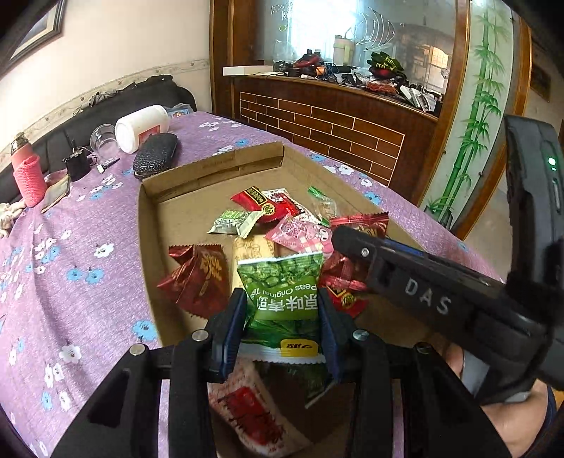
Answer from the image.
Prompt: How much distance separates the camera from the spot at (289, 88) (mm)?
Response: Maybe 832 millimetres.

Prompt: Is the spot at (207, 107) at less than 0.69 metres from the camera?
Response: No.

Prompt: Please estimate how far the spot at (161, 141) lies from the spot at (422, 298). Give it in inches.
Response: The distance is about 16.1 inches.

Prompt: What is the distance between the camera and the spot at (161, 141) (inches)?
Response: About 12.3 inches from the camera.

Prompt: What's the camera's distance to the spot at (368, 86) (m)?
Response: It's roughly 0.630 metres from the lens.

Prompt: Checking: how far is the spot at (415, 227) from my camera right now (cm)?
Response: 22.3 centimetres or so.

